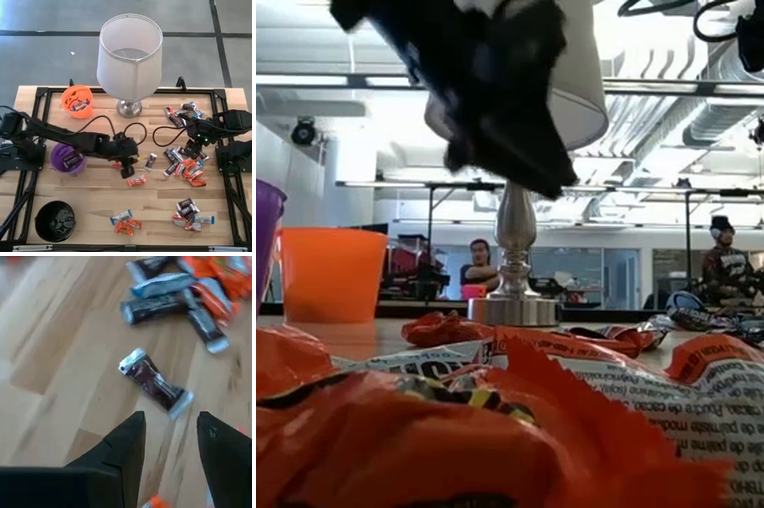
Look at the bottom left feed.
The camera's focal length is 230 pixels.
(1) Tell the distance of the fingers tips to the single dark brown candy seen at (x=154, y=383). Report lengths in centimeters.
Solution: It measures 11.8 centimeters.
